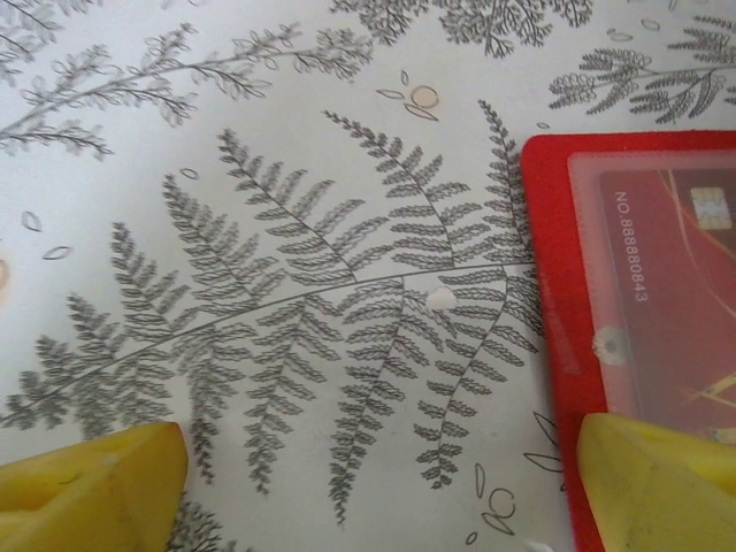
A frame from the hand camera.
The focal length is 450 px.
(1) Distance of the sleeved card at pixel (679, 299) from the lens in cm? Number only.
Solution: 10.4
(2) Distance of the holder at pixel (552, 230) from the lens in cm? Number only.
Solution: 11.0
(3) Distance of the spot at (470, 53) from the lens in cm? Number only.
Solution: 13.0
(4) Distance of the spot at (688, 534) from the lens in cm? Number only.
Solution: 6.3
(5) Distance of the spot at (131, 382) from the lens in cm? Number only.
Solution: 10.6
